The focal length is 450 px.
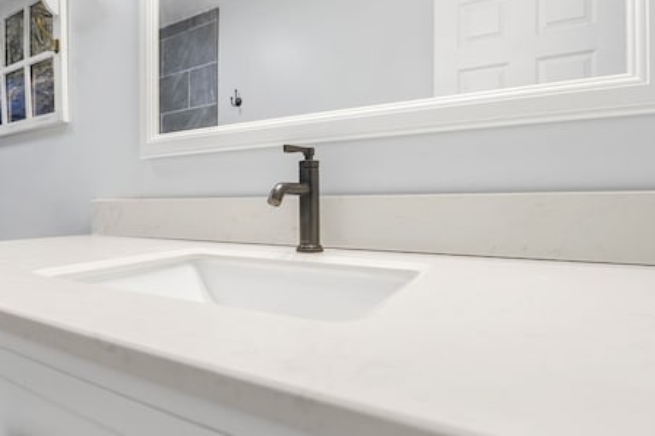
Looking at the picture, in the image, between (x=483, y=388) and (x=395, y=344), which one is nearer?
(x=483, y=388)

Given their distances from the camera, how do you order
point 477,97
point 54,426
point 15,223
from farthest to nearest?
point 15,223, point 477,97, point 54,426

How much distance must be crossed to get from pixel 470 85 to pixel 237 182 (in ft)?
1.77

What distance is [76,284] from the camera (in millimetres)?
519

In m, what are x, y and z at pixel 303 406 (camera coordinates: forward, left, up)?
(0.25, 0.01, -0.11)

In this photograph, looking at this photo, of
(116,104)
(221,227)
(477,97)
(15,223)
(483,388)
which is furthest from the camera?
(15,223)

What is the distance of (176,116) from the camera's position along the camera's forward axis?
3.72ft

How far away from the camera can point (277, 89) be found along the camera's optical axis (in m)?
1.00

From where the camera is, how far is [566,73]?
29.6 inches

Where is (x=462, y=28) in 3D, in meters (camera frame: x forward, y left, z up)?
(0.82, -0.24, 0.34)

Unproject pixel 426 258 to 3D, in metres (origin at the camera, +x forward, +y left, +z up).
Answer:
(0.78, -0.17, -0.07)

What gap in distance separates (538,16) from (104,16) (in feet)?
3.79

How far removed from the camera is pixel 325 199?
3.04ft

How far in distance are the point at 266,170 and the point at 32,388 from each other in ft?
2.20

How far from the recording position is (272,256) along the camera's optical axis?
0.82 metres

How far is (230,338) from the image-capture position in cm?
34

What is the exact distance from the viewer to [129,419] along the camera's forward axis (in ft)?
1.13

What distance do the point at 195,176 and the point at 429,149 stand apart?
0.59 m

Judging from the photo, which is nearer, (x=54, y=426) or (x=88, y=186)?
(x=54, y=426)

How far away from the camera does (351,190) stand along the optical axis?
92 centimetres

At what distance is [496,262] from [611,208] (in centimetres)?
18

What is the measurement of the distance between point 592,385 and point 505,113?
601 mm
